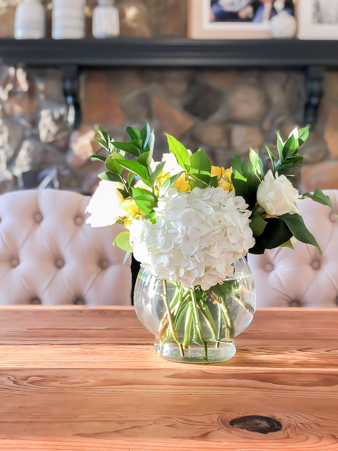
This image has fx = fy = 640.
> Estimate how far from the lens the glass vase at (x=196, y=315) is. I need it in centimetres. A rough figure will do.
89
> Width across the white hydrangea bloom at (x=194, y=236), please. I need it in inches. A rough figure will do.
6
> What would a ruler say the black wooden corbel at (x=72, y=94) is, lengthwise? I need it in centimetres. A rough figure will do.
24
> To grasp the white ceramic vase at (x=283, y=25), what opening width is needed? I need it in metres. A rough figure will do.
0.10
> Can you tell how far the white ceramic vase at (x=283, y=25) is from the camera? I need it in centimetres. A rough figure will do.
227
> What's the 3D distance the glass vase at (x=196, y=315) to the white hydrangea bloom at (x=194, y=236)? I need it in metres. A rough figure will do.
0.14
